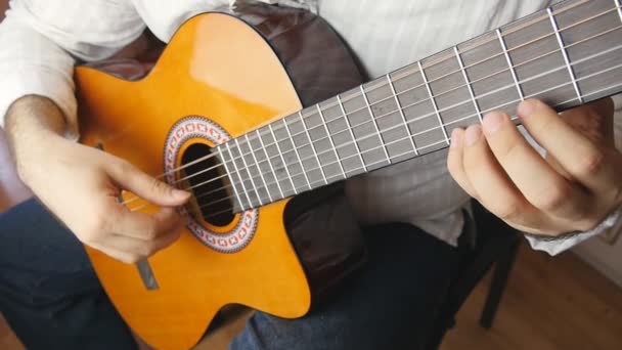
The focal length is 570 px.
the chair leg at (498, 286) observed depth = 97.6 centimeters.
